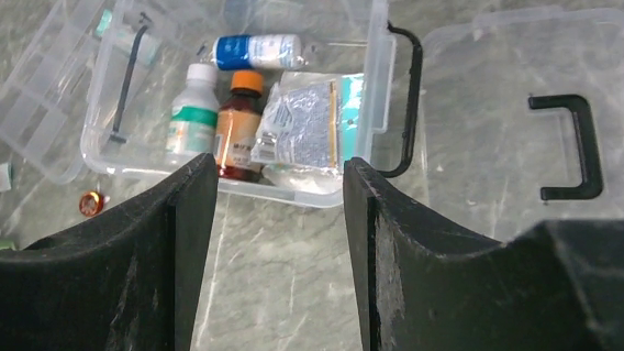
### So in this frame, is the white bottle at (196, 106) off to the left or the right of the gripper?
left

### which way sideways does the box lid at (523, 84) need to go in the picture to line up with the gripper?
left

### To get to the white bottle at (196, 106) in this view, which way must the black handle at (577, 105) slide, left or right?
left

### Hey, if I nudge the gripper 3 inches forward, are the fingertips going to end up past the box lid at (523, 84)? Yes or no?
no

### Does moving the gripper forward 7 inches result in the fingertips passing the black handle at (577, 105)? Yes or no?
yes

